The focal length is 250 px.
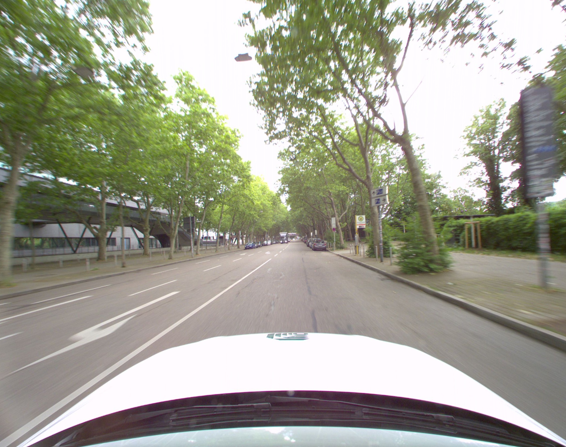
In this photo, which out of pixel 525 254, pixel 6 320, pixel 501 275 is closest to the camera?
pixel 6 320

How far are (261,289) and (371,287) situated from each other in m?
3.55

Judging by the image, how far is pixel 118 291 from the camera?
8.99 m

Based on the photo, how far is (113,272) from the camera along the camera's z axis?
1650 centimetres

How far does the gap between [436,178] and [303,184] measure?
32.0 m

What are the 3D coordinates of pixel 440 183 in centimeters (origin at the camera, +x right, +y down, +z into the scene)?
(3086, -772, 4989)

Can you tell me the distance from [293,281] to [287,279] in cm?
63

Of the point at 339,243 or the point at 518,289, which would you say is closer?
the point at 518,289

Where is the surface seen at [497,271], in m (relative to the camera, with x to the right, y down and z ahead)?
(7.80, 1.72, 9.09)

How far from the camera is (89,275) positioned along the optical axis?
49.6 feet

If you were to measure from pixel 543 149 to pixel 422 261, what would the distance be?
4.94 m

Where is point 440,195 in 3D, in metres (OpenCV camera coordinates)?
(33.55, -5.82, 54.15)

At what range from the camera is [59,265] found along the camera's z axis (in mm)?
23631

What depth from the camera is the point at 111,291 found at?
902cm

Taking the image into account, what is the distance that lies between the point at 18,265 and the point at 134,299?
26162 mm

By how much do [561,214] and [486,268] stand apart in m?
6.63

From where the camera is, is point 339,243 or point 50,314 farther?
point 339,243

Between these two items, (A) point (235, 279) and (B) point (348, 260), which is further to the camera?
(B) point (348, 260)

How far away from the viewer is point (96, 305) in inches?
273

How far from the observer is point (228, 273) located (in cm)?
1240

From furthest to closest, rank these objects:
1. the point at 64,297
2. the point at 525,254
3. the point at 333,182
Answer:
the point at 333,182 > the point at 525,254 > the point at 64,297

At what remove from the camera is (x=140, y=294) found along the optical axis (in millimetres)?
8123

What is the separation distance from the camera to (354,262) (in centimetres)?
1649
